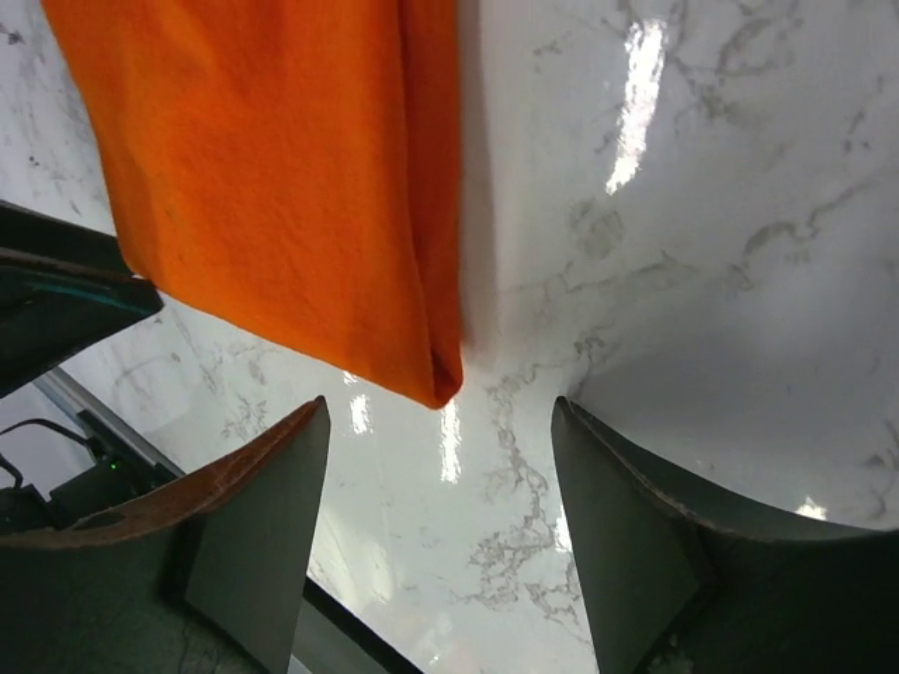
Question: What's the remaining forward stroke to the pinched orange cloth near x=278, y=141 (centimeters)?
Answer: approx. 5.2 cm

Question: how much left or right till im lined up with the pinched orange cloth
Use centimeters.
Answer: 4.2 cm left

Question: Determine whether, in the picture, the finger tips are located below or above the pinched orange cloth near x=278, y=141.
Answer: below

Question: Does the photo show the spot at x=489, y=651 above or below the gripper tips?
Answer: below

